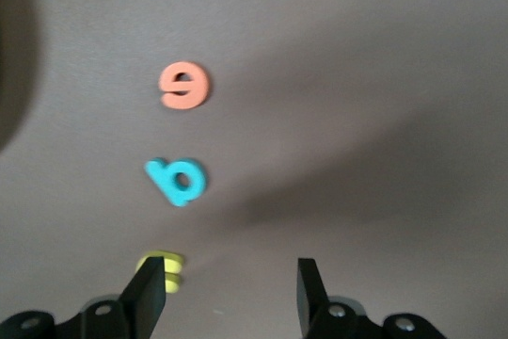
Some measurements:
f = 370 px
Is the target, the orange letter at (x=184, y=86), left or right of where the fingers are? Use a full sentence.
To line up with the orange letter at (x=184, y=86), the gripper must shift left.
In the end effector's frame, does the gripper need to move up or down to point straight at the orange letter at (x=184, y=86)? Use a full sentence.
In gripper coordinates, pointing straight at the orange letter at (x=184, y=86) requires the gripper to move up.
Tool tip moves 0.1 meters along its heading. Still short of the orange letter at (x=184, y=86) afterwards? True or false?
false
